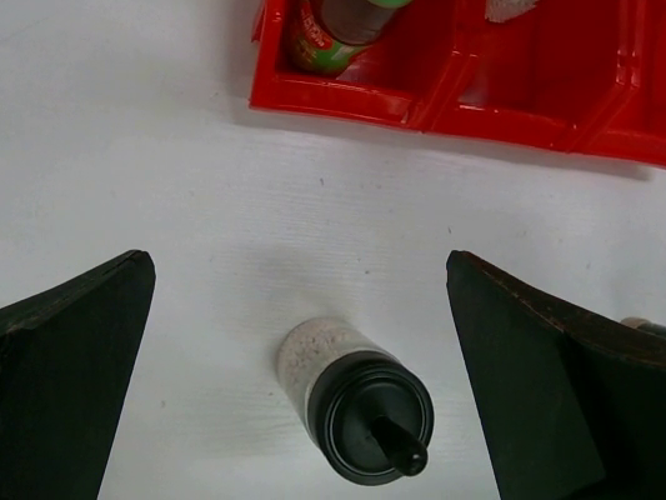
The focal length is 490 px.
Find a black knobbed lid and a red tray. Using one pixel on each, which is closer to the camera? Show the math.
Black knobbed lid: pixel (371, 411), depth: about 23.3 cm
Red tray: pixel (599, 71), depth: about 33.1 cm
Compare the depths: 23.3 < 33.1
Answer: black knobbed lid
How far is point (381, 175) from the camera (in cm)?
35.7
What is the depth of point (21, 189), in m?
0.297
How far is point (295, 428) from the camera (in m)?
0.339
